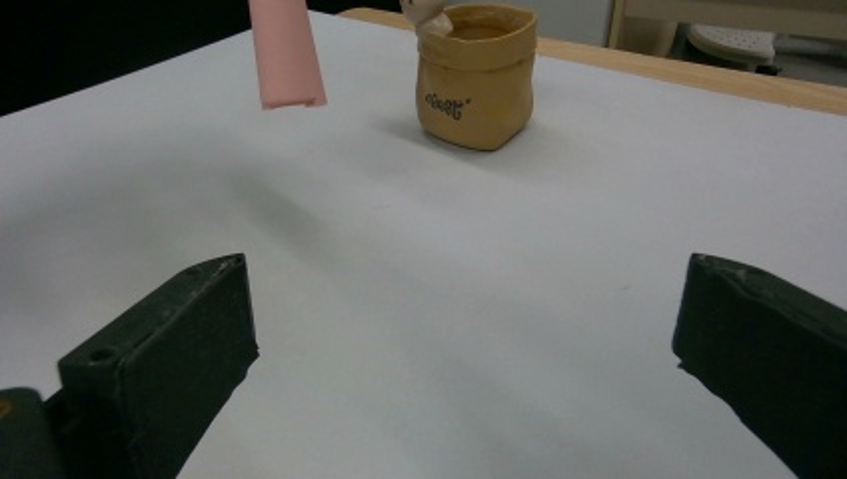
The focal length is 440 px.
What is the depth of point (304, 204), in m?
0.283
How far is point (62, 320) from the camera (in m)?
0.231
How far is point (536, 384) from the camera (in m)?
0.174
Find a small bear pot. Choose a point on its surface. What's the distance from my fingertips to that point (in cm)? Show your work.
Where the fingertips would meet: pixel (457, 264), depth ≈ 11.2 cm
Small bear pot: pixel (474, 64), depth ≈ 26.3 cm
Forward = object depth - fingertip depth = 26.3 - 11.2 = 15.1 cm
Right of the fingertips ≈ 2.3 cm
Down from the fingertips ≈ -11.2 cm
Total distance = √(forward² + right² + down²) = √(15.1² + 2.3² + (-11.2)²) = 18.9 cm
